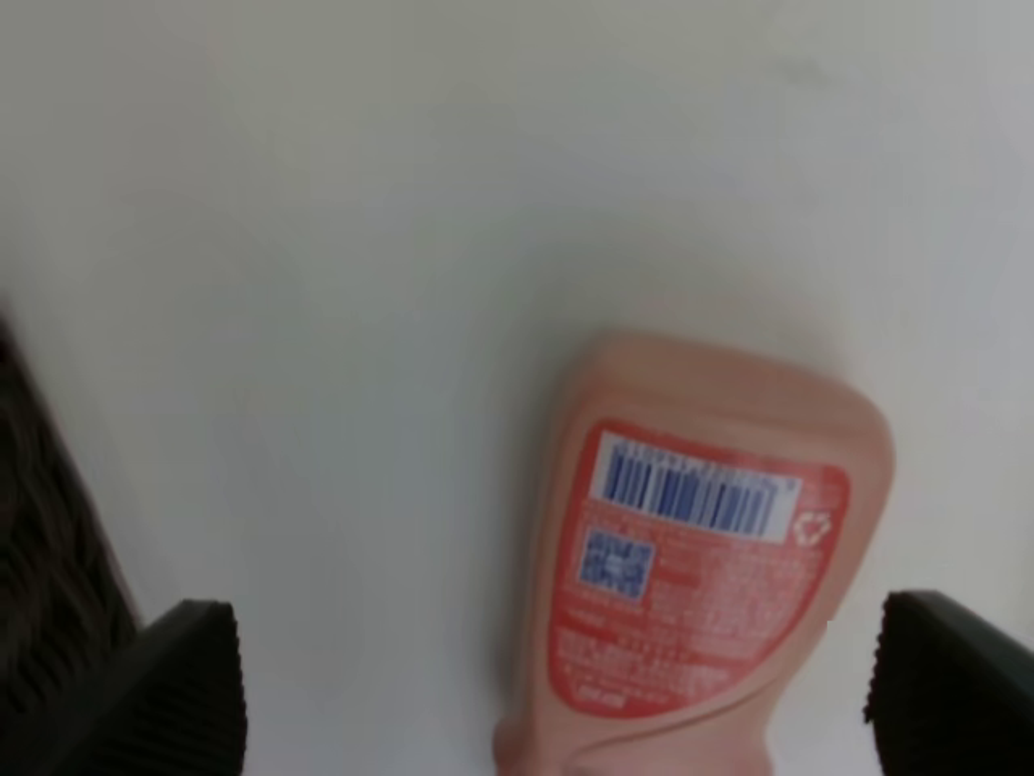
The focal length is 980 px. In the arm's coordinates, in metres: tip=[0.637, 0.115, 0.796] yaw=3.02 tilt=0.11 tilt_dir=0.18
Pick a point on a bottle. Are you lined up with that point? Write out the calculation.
Bottle: at (695, 566)
Spot straight below the gripper: (573, 451)
Error right in the picture ≈ 0.021 m
Error up in the picture ≈ -0.015 m
Picture right, in the arm's axes = (cos(yaw), sin(yaw)) = (cos(3.02), sin(3.02)) = (-0.993, 0.121)
Picture up, in the arm's axes = (-sin(yaw), cos(yaw)) = (-0.121, -0.993)
Move = error right × picture right + error up × picture up = 0.021 × (-0.993, 0.121) + (-0.015) × (-0.121, -0.993) = (-0.019, 0.017) m
Target = tip + move = (0.637, 0.115) + (-0.019, 0.017) = (0.618, 0.132) m
Distance to move = √((-0.019)² + 0.017²) = 0.025 m
Lined up (within 0.02 m)? 0.025 ≥ 0.02, so no
